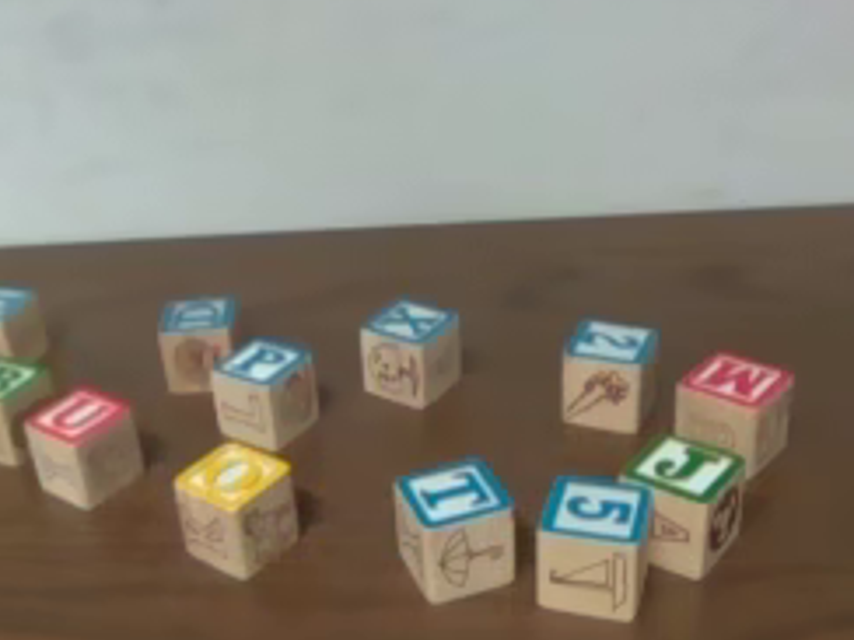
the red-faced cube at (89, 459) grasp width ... 3.9 cm.
